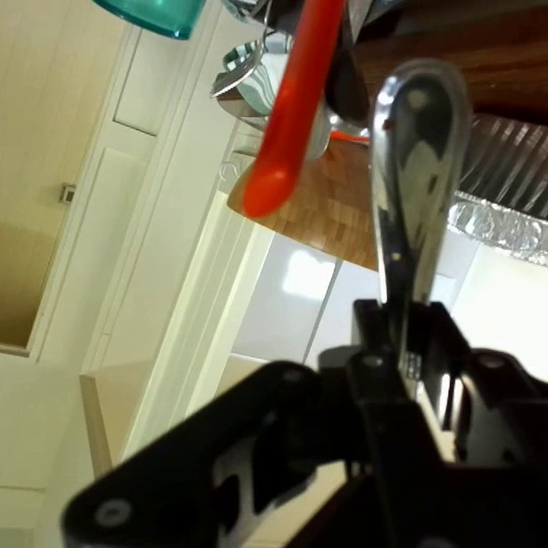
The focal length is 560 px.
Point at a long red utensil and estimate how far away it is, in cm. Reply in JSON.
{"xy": [275, 170], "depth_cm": 11.7}
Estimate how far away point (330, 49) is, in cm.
14.5
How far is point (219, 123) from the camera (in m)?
2.079
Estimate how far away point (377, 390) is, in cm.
11.5
